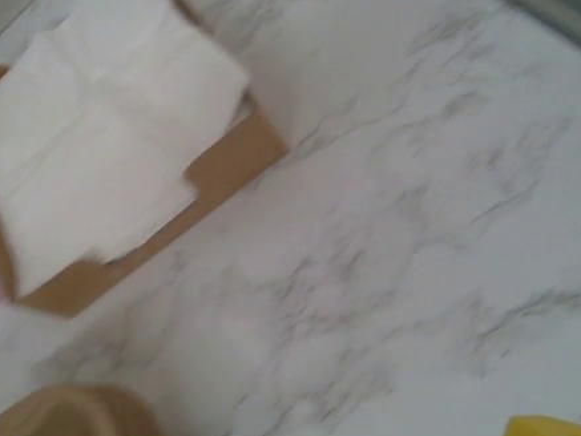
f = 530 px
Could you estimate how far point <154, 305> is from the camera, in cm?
Looks like 35.4cm.
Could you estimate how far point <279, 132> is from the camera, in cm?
Looks like 36.7cm.
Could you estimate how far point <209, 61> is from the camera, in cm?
Looks like 33.8cm.
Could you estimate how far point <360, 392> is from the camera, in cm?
Looks like 29.3cm.
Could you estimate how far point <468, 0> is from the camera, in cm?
Looks like 35.4cm.
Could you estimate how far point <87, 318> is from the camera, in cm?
Looks like 36.8cm.
